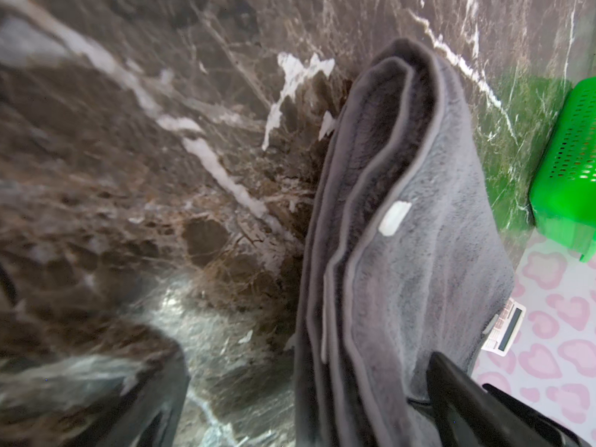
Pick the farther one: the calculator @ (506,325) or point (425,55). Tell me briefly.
The calculator @ (506,325) is more distant.
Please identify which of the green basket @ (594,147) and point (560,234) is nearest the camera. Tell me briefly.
The green basket @ (594,147) is nearer the lens.
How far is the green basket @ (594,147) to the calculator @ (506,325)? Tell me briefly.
About 36.8 centimetres, straight-line.
